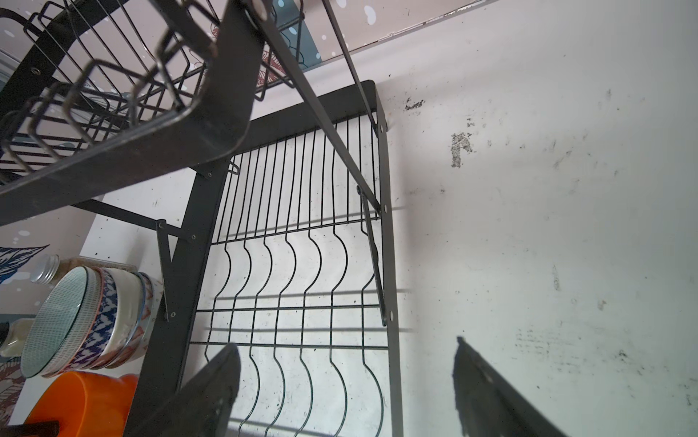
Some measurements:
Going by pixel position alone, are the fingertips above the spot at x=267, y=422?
Yes.
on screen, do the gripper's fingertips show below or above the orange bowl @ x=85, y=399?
In the camera image, the gripper's fingertips are above the orange bowl @ x=85, y=399.
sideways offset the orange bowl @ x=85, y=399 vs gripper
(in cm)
I'd say 27.3cm left.
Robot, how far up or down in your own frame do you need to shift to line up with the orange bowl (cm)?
Should be 19.0cm down.
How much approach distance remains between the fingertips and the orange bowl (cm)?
Something like 9.0cm.
